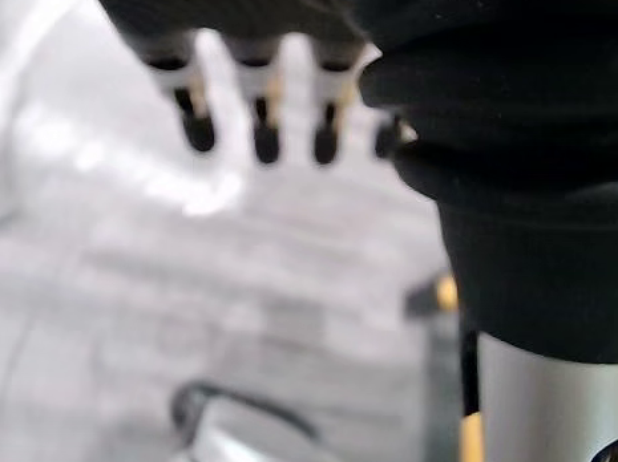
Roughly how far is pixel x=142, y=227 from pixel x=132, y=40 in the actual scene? Roughly 45.0 centimeters
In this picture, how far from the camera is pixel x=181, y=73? Roughly 11.6 centimeters
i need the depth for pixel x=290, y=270 Roughly 53.2 centimeters
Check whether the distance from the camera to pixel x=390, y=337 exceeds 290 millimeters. Yes
